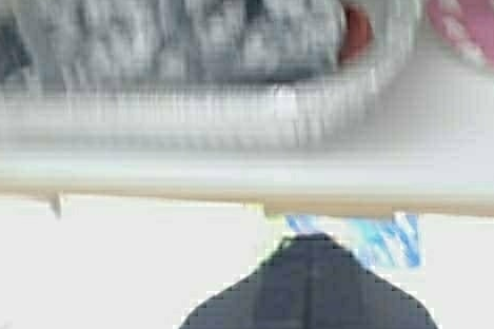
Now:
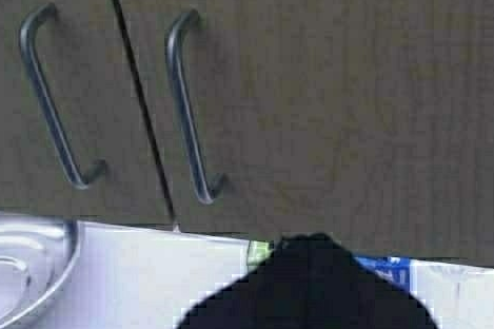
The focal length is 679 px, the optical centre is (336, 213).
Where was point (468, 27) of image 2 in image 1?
out of view
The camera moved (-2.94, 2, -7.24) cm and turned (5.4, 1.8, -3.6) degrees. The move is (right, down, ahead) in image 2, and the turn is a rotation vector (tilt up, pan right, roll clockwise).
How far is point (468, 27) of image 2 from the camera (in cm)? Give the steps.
In image 1: out of view, so can't triangulate
Depth by eye ≈ 28.1 cm
